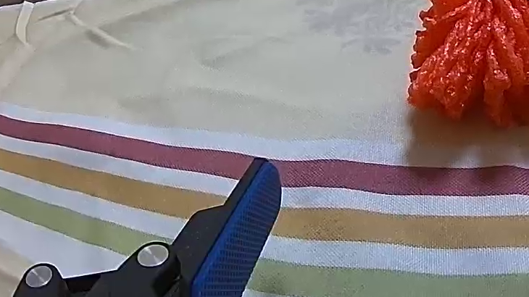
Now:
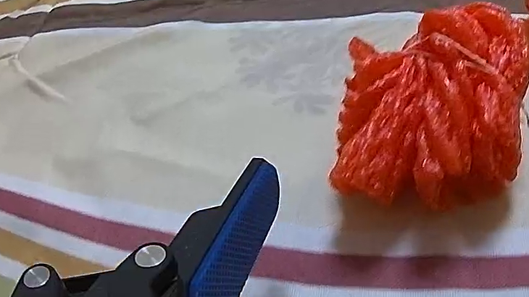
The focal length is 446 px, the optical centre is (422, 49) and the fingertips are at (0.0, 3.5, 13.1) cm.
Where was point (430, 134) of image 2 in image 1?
[499, 49]
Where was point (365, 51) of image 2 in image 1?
out of view
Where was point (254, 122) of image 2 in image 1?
[322, 62]
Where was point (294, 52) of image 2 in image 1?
[358, 5]
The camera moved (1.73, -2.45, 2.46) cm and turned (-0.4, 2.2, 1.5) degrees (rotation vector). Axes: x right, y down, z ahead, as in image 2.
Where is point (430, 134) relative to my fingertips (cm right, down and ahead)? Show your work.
Same point in image 1: (499, 49)
Lens distortion: small
Without the rotation = (499, 49) rotated by (0.4, -2.2, -1.5) degrees = (481, 44)
Parallax in y = 44 − 134 = -90 px
Pixels from centre = 44 − 49 = -5 px
Depth = (focal length × move down − pixels from centre × move ahead) / parallax = (446 × (-2.45) − (-5) × 2.46) / (-90) = (-1092.7 − (-12.3)) / (-90) = -1080.4 / (-90) = 12.0 cm
Right of the camera = (x − centre x) × depth / focal length = (430 − 422) × 12.0 / 446 = 0.2 cm
Down from the camera = (y − centre y) × depth / focal length = (134 − 49) × 12.0 / 446 = 2.3 cm
Offset = (right, down, depth) − fingertips = (0.2, 2.3, 12.0) − (0.0, 3.5, 13.1) = (0.2, -1.2, -1.1) cm
Between the fingers? maybe
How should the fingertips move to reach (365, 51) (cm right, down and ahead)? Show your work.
Same point in image 1: out of view, so can't triangulate
Depth by eye ≈ 14.2 cm
Right of the camera = (x − centre x) × depth / focal length = (365 − 422) × 14.2 / 446 = -1.8 cm
Down from the camera = (y − centre y) × depth / focal length = (51 − 49) × 14.2 / 446 = 0.1 cm
Offset = (right, down, depth) − fingertips = (-1.8, 0.1, 14.2) − (0.0, 3.5, 13.1) = (-1.8, -3.4, 1.1) cm
Between the fingers? no
